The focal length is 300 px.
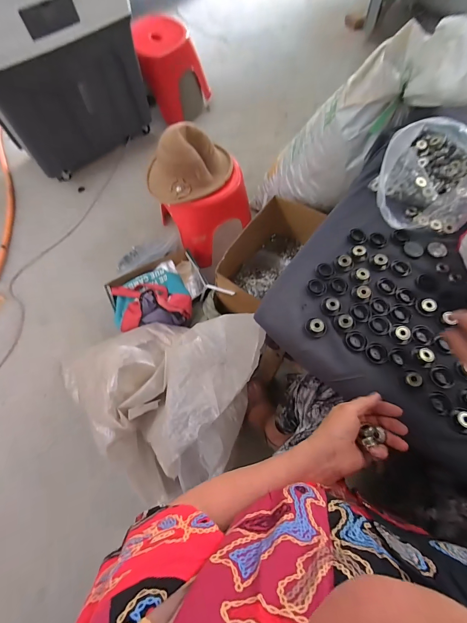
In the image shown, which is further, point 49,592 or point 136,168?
point 136,168

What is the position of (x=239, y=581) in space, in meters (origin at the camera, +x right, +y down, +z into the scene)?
(0.005, 0.203, 0.226)

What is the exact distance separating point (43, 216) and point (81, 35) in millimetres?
642

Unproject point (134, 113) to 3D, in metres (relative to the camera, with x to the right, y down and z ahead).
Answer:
(-0.441, -0.884, 1.341)

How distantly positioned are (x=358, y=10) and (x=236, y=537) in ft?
8.977

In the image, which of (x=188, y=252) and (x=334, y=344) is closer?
(x=334, y=344)

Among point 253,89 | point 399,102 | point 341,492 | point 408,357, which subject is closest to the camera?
point 341,492

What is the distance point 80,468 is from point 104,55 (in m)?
1.409

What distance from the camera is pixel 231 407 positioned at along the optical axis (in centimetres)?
73.5

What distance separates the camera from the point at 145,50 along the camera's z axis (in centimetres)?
132.3

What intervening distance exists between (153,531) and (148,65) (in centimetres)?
164.4

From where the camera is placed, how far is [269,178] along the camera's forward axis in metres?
1.132

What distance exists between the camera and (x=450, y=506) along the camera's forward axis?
17.63 inches

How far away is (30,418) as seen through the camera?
906mm

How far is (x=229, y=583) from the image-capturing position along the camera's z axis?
224mm

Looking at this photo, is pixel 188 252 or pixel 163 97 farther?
pixel 163 97

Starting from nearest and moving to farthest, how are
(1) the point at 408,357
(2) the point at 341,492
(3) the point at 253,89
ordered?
(2) the point at 341,492, (1) the point at 408,357, (3) the point at 253,89

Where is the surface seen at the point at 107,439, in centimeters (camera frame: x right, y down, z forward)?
(-25.6, 25.9, 61.0)

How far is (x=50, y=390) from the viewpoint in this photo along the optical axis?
0.932 metres

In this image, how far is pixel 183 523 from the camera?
28.7 cm

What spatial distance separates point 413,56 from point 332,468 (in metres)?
0.884

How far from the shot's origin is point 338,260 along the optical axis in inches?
20.92

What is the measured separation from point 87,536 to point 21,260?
0.969m
